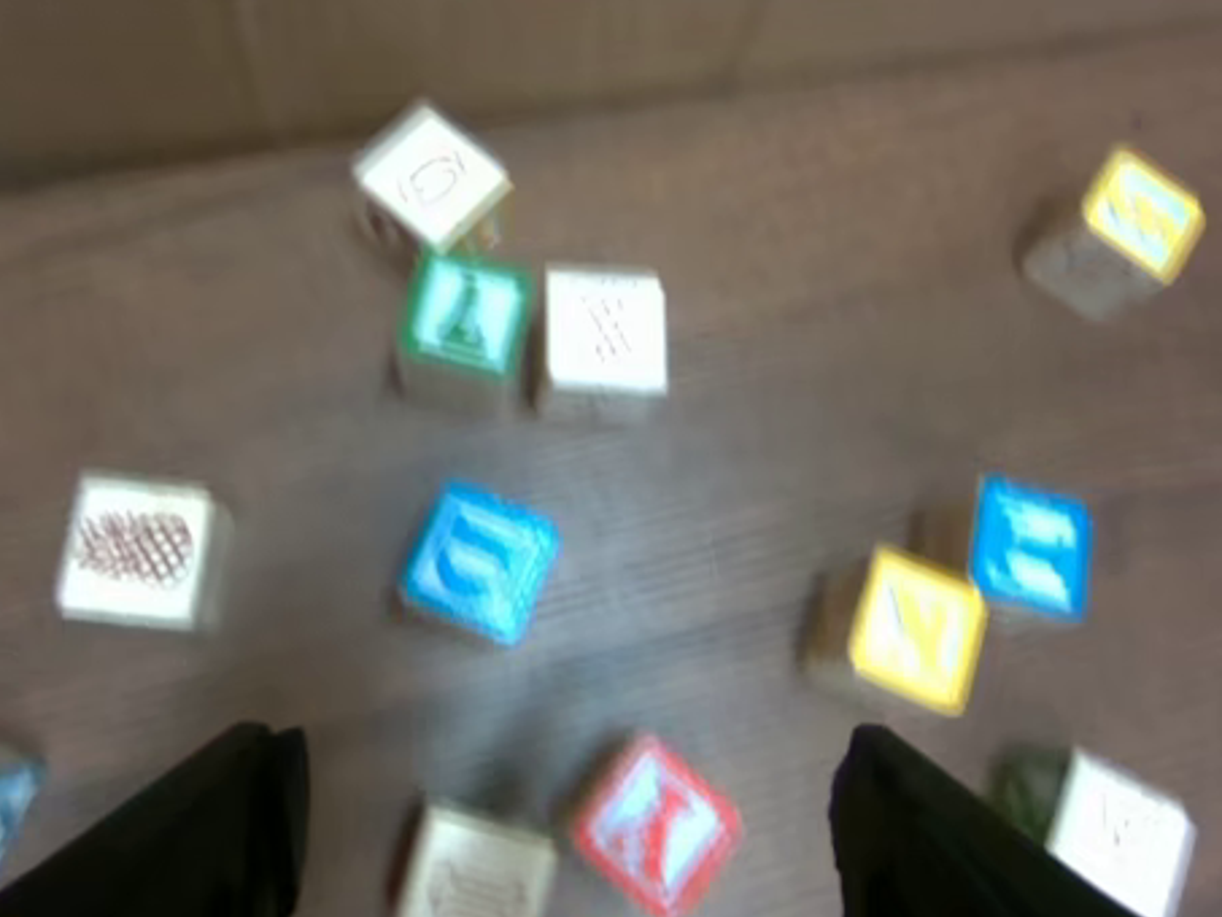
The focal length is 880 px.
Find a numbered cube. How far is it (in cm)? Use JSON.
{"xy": [1110, 254], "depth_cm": 25.2}
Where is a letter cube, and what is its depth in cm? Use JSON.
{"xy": [899, 627], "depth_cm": 21.4}
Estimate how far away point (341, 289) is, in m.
0.253
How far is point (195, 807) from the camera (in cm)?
7.5
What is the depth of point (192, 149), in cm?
25.6
